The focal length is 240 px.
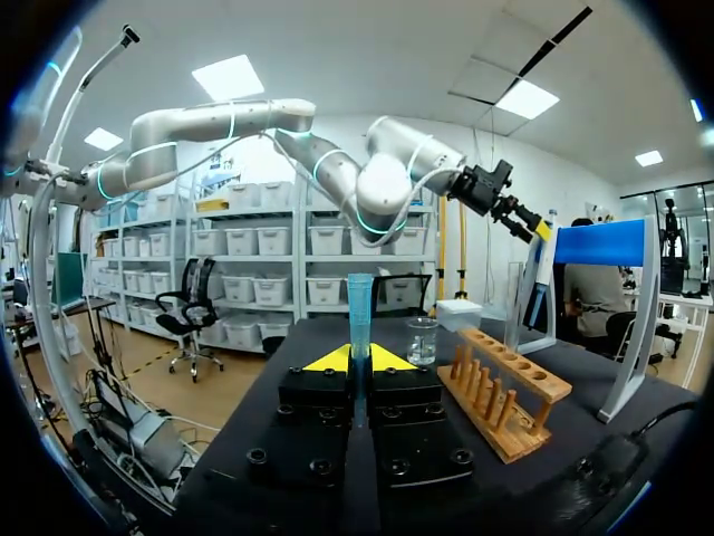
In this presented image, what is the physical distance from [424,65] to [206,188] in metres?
2.75

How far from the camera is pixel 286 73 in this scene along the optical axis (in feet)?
5.16

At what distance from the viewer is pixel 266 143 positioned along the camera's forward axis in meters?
2.39

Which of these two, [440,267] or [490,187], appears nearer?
[490,187]

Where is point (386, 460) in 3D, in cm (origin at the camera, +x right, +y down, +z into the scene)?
(0.7, 5.7, 4.9)

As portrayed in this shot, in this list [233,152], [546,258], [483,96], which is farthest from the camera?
[233,152]

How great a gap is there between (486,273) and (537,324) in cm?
123.4

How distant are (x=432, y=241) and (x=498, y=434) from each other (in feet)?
6.80

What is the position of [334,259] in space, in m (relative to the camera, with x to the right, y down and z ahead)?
(-0.225, -0.019, 1.908)

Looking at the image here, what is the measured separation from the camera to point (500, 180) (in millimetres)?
342

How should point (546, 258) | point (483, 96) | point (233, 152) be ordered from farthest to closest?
point (233, 152) → point (483, 96) → point (546, 258)

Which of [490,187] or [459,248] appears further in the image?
[459,248]

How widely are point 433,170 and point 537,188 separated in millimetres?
3327

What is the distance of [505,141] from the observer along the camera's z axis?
249.6 centimetres

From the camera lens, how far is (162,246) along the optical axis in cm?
184.3

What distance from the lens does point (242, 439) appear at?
0.627 feet

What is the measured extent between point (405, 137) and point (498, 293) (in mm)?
2702

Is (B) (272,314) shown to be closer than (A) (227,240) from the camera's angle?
No

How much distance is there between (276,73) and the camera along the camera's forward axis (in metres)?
1.55

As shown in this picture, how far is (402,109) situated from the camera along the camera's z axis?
2273 mm

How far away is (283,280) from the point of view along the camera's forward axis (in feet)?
6.16

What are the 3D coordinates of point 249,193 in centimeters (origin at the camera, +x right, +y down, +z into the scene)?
(-100.8, -61.0, 187.9)

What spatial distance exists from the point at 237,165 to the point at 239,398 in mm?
2464
